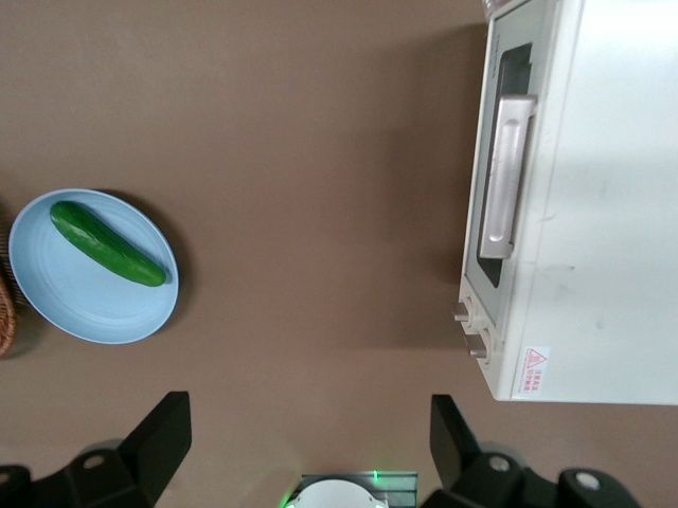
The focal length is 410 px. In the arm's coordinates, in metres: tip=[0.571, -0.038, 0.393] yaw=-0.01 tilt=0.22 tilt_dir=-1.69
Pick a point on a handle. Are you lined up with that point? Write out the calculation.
Handle: pixel (505, 174)
Spot straight below the gripper: (343, 192)
Gap right in the image ~ 0.137 m
Gap up in the image ~ 0.050 m
Image right, in the arm's axes = (cos(yaw), sin(yaw)) = (cos(-0.01), sin(-0.01)) = (1.000, -0.010)
Image up, in the arm's axes = (-sin(yaw), cos(yaw)) = (0.010, 1.000)
Move = gap right * image right + gap up * image up = 0.137 * (1.000, -0.010) + 0.050 * (0.010, 1.000) = (0.138, 0.049) m
Target = tip + move = (0.571, -0.038) + (0.138, 0.049) = (0.709, 0.011) m
Length of the move = sqrt(0.138**2 + 0.049**2) = 0.146 m
Lined up (within 0.02 m)? 0.146 >= 0.02, so no
